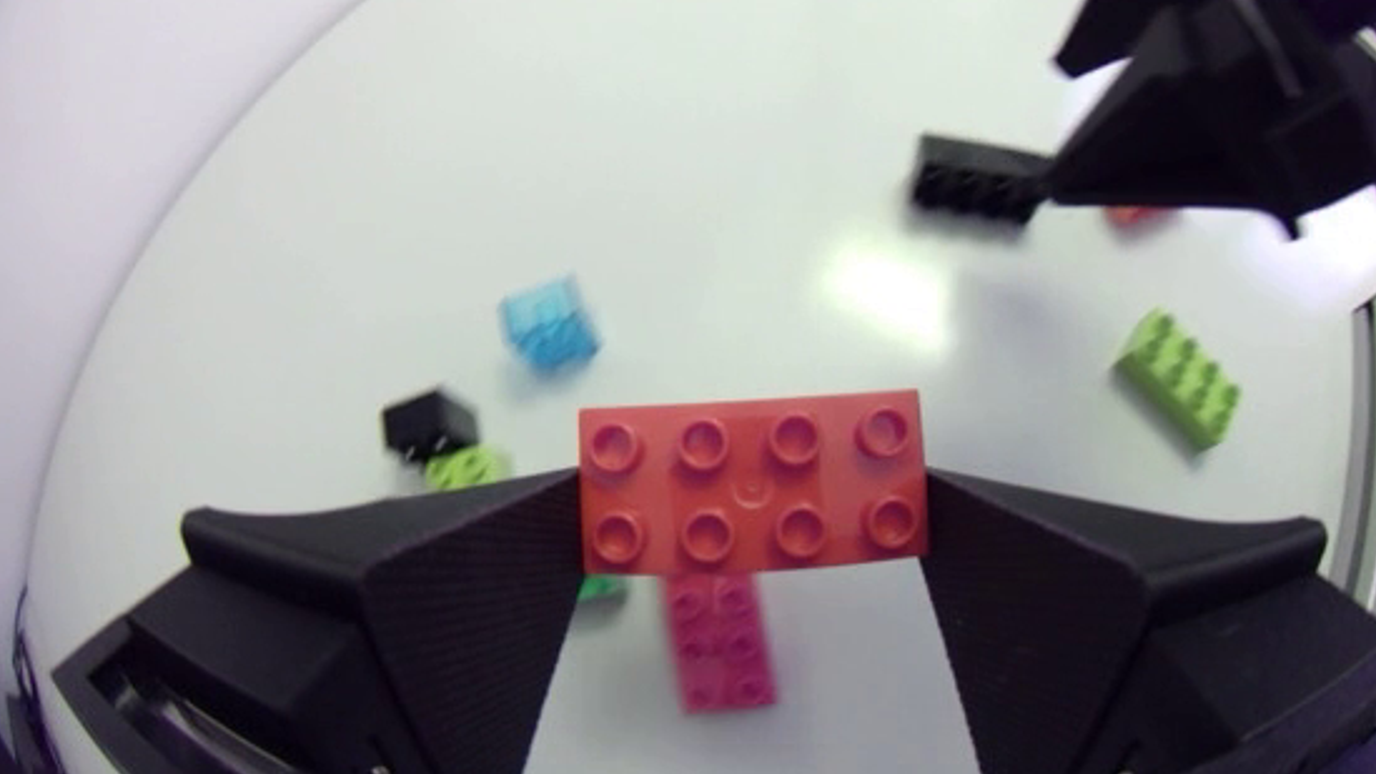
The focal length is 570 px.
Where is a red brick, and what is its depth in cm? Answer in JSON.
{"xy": [755, 479], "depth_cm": 10.9}
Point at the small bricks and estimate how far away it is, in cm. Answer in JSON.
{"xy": [550, 321], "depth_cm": 20.3}
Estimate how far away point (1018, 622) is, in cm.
7.0
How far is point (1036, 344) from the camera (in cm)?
22.4
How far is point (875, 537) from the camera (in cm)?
10.4
